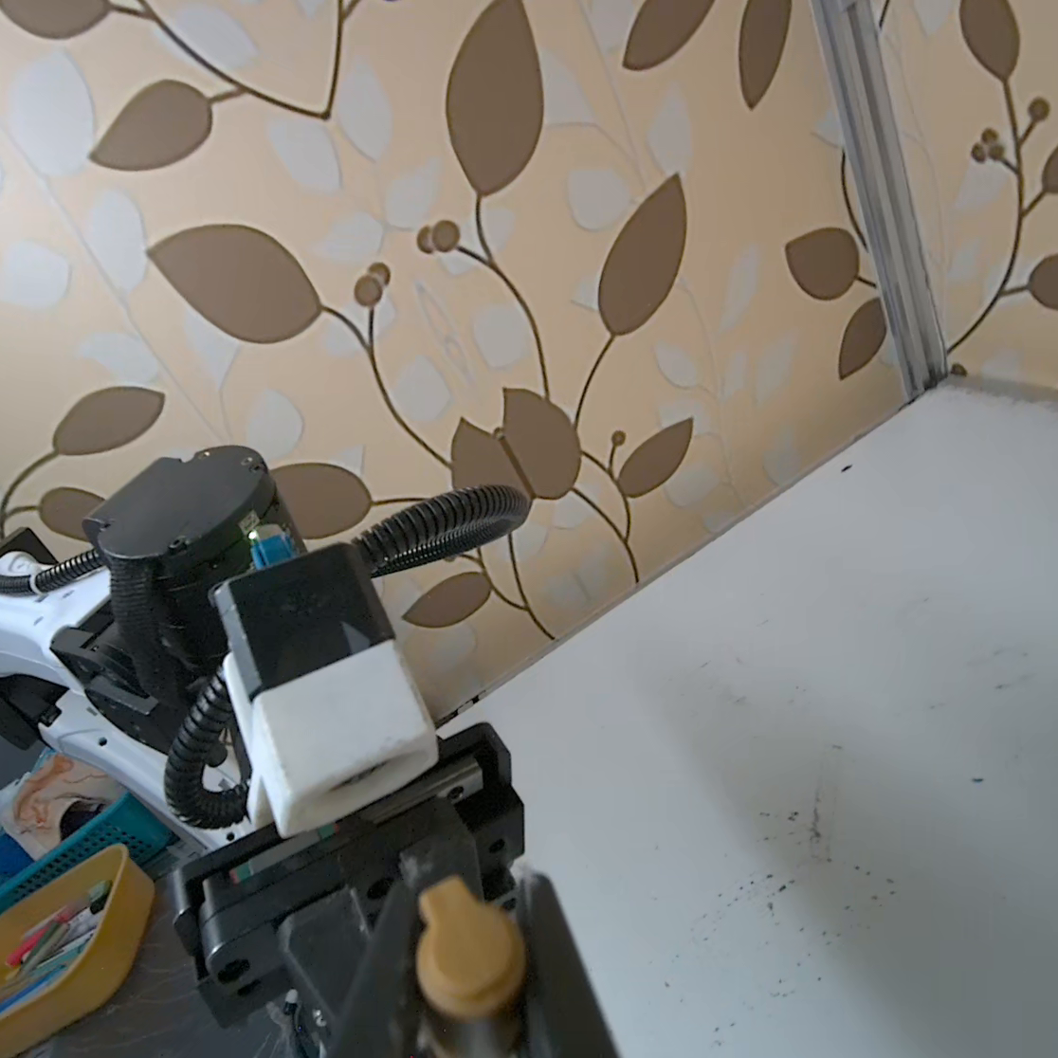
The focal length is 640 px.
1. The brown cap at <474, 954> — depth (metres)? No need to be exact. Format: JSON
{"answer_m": 0.07}
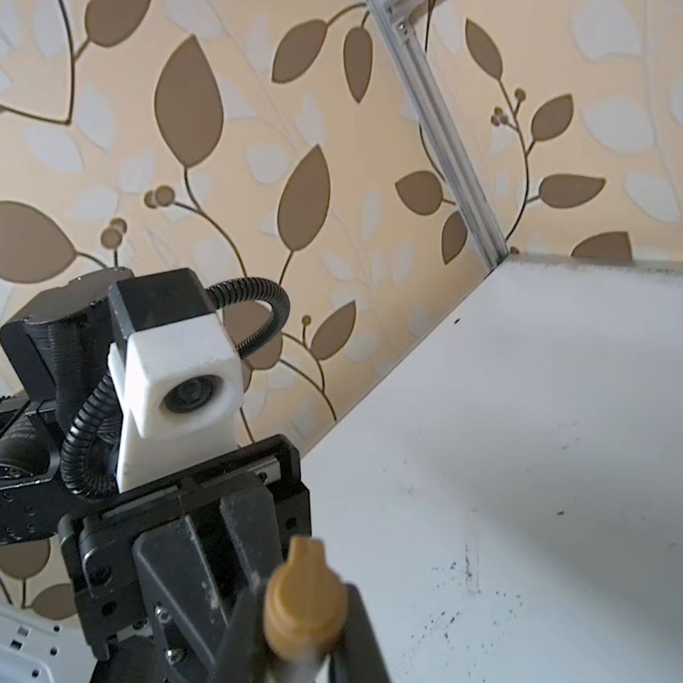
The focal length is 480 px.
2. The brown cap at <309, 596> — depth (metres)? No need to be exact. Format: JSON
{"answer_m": 0.08}
